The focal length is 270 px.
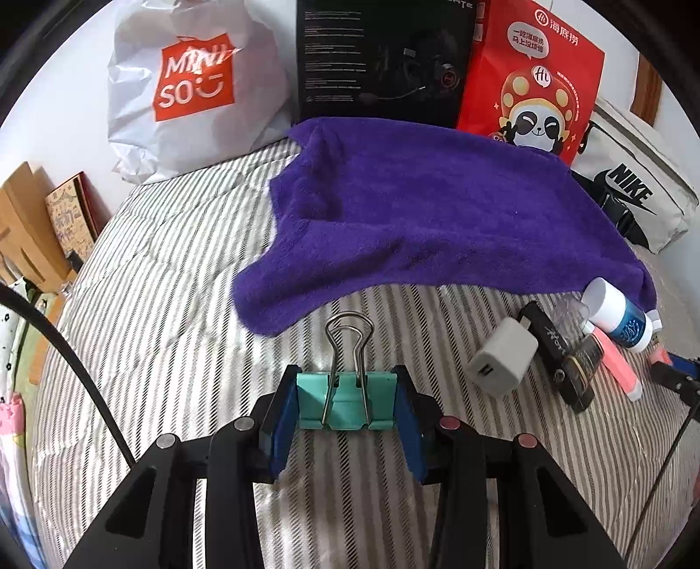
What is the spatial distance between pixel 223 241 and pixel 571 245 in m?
0.316

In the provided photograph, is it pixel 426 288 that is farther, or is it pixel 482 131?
pixel 482 131

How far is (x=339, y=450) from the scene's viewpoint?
0.108m

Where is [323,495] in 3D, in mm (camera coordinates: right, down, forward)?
(-10, 83, 95)

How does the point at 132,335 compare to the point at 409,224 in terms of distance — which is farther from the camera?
the point at 409,224

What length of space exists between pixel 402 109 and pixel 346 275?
27.0 cm

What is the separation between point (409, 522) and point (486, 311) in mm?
127

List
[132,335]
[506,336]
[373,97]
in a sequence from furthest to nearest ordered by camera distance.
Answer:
[373,97] > [132,335] > [506,336]

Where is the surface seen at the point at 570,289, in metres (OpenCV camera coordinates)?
(0.181, -0.011, 0.159)

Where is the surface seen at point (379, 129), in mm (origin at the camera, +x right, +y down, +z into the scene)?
(37, -192, 250)

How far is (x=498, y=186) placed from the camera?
0.239 metres

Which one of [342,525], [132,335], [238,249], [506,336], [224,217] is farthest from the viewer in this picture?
[224,217]

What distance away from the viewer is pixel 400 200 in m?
0.205

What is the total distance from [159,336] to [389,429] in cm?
14.1

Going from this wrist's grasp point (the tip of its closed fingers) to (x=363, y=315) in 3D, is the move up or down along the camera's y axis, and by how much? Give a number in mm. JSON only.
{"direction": "up", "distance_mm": 28}

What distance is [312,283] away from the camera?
0.448ft

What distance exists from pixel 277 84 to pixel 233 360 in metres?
0.293

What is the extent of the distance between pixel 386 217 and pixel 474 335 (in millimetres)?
105

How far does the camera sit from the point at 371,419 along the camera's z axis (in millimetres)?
107

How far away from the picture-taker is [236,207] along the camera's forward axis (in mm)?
207

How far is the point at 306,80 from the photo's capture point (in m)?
0.230

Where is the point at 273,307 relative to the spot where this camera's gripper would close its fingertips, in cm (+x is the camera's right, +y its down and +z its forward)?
(-3.6, -3.2, 0.3)

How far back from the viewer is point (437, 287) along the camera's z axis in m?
0.161

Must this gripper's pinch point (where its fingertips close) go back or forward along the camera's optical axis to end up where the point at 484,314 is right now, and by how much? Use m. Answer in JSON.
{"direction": "forward", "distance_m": 0.020}

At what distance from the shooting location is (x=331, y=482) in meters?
0.099

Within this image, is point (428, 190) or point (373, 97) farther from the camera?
point (373, 97)

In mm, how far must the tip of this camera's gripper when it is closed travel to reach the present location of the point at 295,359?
26
